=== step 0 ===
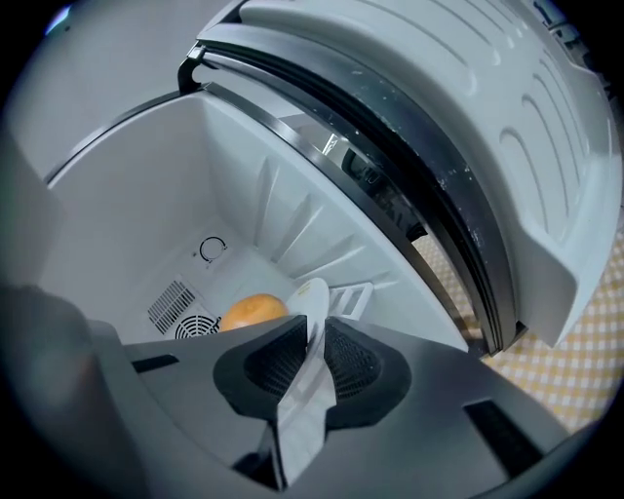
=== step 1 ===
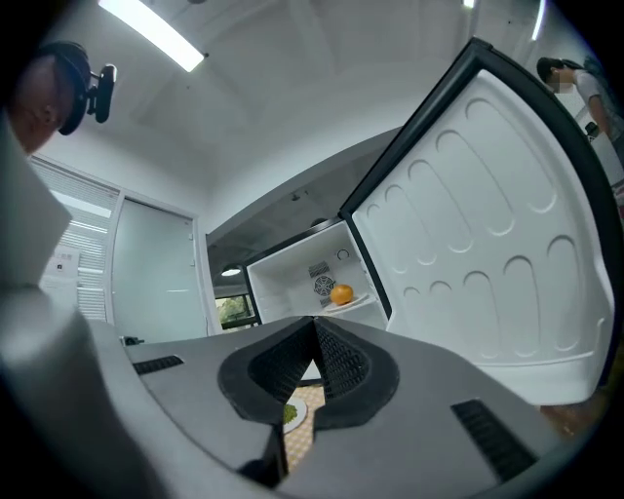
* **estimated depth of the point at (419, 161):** 16.8 cm.
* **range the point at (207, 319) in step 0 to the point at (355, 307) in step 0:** 22.6 cm.
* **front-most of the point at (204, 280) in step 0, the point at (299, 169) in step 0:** The point at (299, 169) in step 0.
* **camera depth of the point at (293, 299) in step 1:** 63.1 cm.
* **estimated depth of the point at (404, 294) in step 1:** 26.4 cm.
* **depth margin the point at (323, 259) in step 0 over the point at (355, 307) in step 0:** 2.9 cm.
